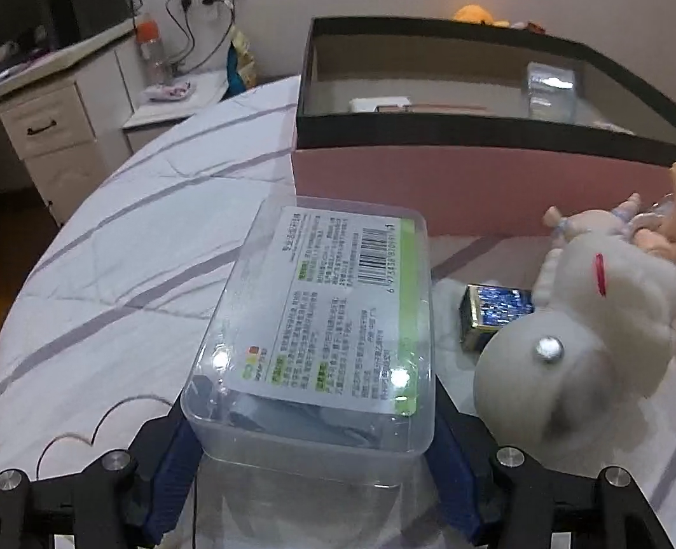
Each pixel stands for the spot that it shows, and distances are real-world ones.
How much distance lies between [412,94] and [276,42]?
113.6cm

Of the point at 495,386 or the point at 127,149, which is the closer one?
the point at 495,386

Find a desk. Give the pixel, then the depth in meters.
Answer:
[19,79], 0.663 meters

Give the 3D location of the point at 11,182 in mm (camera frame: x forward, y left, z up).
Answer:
(1473, 1686, 499)

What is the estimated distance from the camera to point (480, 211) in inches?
6.31

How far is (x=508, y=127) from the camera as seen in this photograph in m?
0.134

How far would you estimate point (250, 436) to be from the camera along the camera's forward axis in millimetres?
78

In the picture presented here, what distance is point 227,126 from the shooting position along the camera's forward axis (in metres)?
0.253

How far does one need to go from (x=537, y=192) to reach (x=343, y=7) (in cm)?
126.3

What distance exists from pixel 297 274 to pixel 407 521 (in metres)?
0.075

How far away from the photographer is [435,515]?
0.294 ft

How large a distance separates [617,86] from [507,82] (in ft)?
0.361

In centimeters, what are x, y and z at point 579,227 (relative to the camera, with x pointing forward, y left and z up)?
(11.9, -8.6, 1.7)

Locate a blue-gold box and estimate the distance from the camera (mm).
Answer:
(496, 311), 124 mm

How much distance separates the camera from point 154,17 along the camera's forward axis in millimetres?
1034

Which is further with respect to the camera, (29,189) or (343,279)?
(29,189)

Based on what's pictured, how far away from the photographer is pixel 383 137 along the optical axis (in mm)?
138

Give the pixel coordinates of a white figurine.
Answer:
[579, 333]

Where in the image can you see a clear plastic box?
(318,327)

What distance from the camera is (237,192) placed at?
194 millimetres

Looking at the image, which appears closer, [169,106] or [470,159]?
[470,159]
